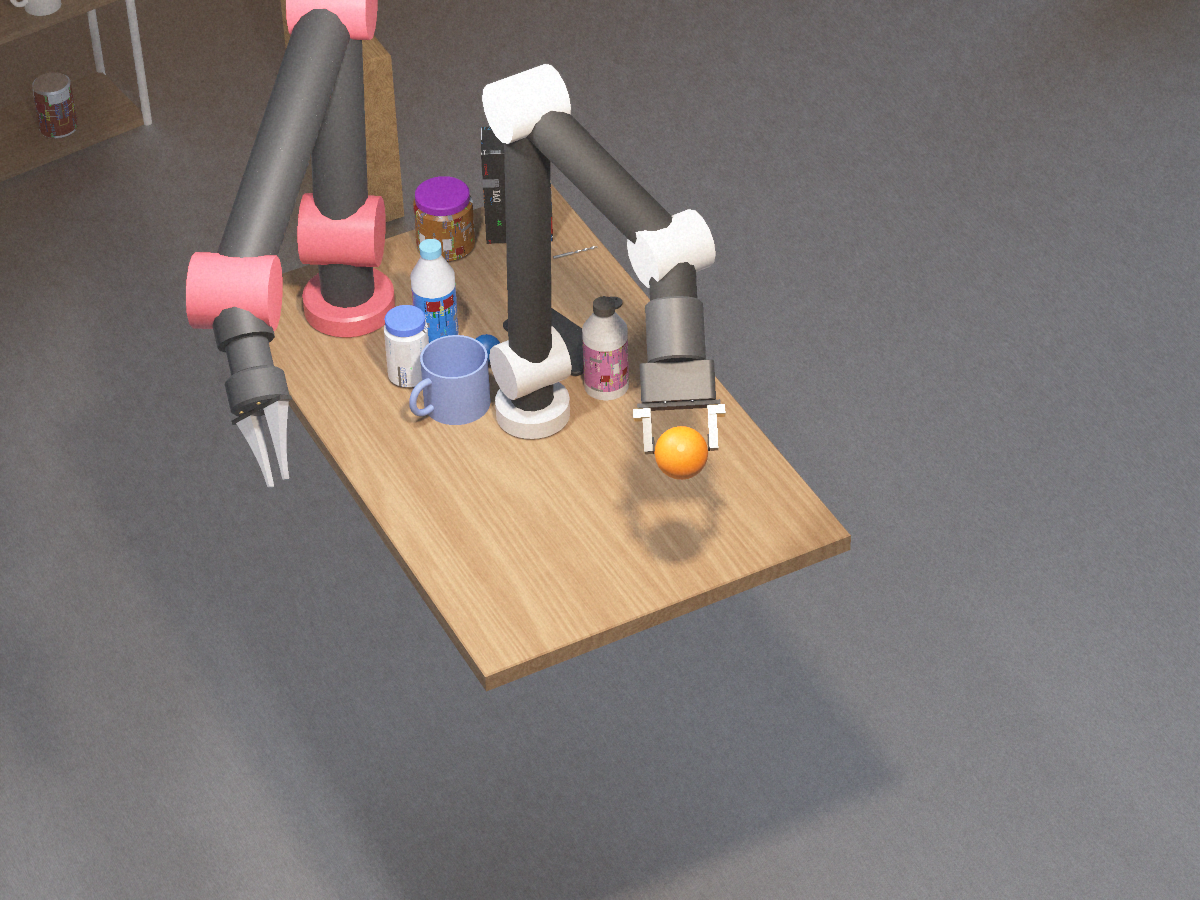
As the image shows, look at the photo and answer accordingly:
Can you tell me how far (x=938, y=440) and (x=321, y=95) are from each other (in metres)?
1.667

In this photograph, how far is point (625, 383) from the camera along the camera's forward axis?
4.425m

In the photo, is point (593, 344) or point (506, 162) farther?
point (593, 344)

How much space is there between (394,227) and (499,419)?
1.711 meters

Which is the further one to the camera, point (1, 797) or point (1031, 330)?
point (1031, 330)

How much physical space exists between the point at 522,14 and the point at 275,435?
8.495ft

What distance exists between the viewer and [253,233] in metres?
4.170

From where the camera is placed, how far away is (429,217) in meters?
4.607

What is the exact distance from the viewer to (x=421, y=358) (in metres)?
4.371

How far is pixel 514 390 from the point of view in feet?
14.145

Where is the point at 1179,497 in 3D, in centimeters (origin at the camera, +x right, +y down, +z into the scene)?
(97.8, 8.0, 542.5)

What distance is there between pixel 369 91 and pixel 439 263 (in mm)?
1471

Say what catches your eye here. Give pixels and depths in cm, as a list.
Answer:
- bottle (605,352): 436.7 cm

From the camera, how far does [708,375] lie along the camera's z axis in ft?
13.120

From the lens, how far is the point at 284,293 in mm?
4616

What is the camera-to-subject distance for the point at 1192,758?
16.354 ft

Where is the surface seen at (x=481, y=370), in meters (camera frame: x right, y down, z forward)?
(-0.161, -0.108, 4.356)

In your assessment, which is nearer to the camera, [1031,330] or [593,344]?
[593,344]
